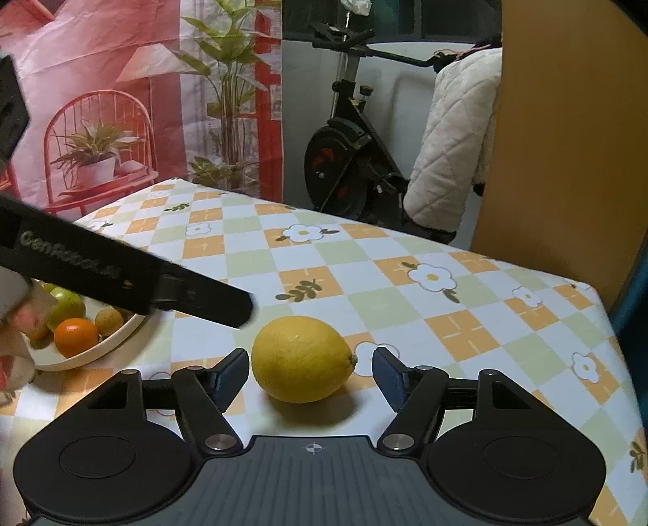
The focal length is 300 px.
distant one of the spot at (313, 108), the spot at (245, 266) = spot at (313, 108)
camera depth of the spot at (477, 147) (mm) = 557
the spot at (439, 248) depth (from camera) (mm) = 379
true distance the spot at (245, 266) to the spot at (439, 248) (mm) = 251
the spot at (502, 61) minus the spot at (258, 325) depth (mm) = 61
